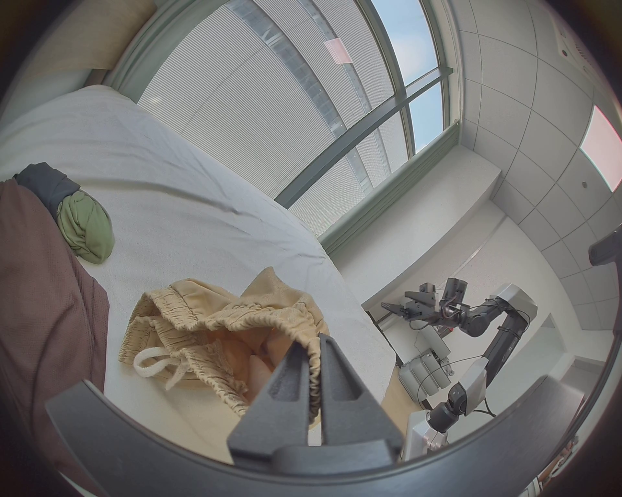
distance from camera to point (x=257, y=121) (cm)?
=> 96.8
Along the viewing direction, how far away is point (x=239, y=134) (cm)?
=> 97.4
distance camera point (x=440, y=133)
[cm]
=> 172.0
Say the depth of point (x=296, y=104). [cm]
=> 98.8
How far back from the lens is point (x=361, y=191) (cm)?
=> 187.3
Which is the far one, point (x=455, y=229) or point (x=187, y=274)?
=> point (x=455, y=229)
